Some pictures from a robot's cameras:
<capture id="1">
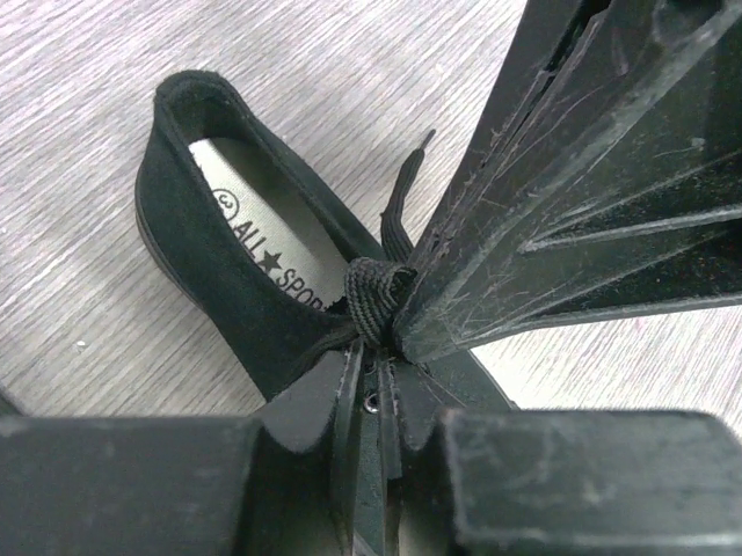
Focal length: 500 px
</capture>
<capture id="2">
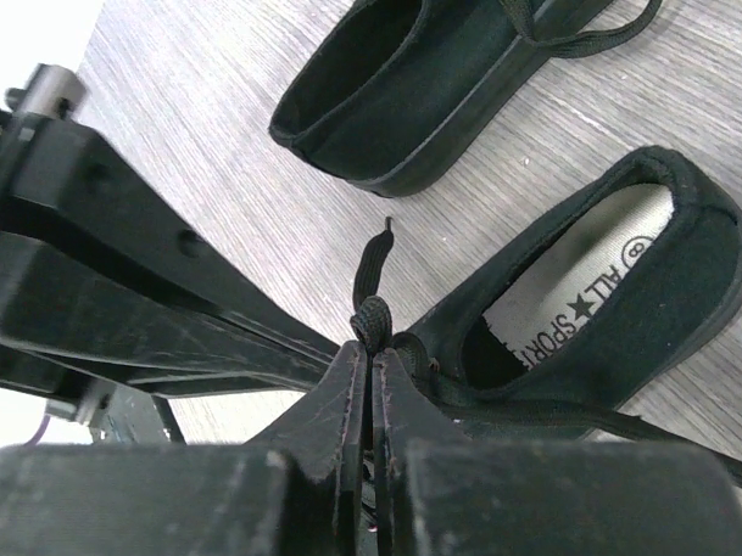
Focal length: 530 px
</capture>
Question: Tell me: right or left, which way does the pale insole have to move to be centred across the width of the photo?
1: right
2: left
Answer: 2: left

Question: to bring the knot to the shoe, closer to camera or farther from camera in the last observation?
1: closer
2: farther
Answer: 2: farther

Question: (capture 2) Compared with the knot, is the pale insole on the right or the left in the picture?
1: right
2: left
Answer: 1: right

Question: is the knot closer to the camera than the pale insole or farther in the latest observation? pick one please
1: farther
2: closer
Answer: 2: closer

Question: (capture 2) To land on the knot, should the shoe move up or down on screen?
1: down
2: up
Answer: 1: down

